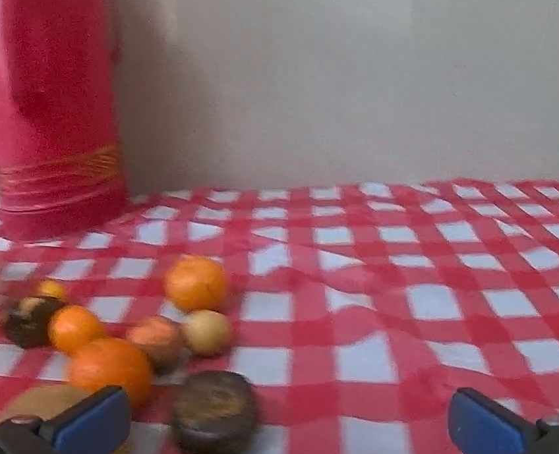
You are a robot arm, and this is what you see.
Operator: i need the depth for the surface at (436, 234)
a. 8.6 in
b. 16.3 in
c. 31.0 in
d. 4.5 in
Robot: b
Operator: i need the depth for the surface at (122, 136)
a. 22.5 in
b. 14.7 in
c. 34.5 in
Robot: a
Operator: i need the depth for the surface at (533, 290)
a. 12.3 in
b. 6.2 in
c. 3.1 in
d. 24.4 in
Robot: a
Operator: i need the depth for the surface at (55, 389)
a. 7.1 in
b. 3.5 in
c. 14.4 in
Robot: a
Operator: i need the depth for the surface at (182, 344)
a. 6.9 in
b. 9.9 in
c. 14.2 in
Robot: b
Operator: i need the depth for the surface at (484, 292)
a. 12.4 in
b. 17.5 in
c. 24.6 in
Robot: a
